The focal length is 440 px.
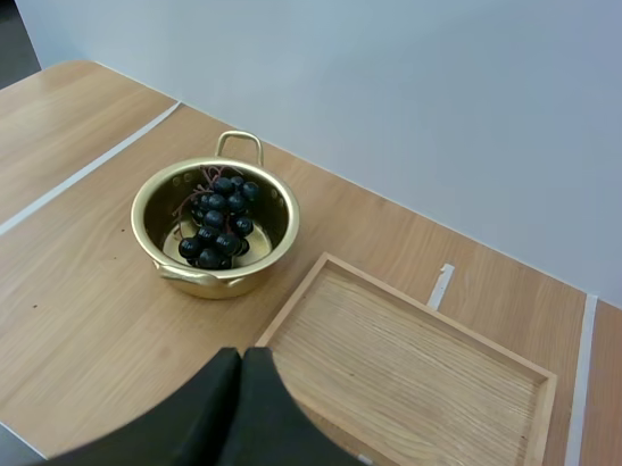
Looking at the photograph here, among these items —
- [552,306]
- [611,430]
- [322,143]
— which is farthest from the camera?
[322,143]

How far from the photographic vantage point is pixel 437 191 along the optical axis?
549 mm

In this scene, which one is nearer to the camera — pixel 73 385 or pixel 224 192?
pixel 73 385

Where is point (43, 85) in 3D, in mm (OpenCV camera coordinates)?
(-399, -220, 643)

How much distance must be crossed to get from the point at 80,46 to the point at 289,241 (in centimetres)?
53.6

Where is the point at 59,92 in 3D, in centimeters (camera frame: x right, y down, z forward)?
(-37.2, -20.8, 63.9)

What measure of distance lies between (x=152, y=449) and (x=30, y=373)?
0.399m

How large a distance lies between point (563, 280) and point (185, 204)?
459 millimetres

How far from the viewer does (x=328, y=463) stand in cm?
5.9

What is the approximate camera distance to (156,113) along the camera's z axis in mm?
641

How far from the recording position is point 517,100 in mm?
435

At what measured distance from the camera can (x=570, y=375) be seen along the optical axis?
1.499 feet

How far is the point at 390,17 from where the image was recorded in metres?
0.441

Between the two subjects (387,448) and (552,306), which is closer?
(387,448)

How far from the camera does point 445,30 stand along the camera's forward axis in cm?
42.4

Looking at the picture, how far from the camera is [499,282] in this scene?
52.6 centimetres

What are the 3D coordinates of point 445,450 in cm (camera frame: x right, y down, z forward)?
(11.6, 18.9, 37.9)

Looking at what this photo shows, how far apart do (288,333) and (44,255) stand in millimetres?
273

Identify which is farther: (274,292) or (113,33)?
(113,33)

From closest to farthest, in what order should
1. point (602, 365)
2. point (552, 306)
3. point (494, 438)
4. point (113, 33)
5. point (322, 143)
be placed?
point (494, 438) < point (602, 365) < point (552, 306) < point (322, 143) < point (113, 33)

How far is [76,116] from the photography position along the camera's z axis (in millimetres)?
611

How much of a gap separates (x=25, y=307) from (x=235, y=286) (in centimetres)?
20.7

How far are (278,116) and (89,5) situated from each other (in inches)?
12.80
